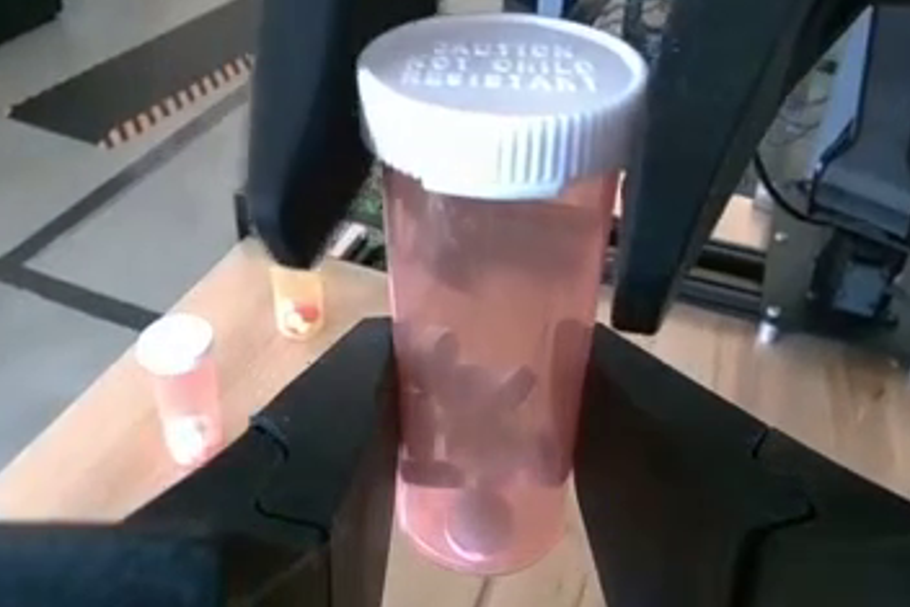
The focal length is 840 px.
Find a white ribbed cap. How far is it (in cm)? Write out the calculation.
Location: (502, 94)
Edges: (363, 105), (639, 105)
Size in the image = 639 − 363 = 276 px
Physical size ≈ 2.5 cm
Depth = focal length × physical size / size in the image = 840 × 2.5 / 276 = 7.6 cm
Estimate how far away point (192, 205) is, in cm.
225.9
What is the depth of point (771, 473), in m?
0.066
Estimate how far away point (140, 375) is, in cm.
38.5
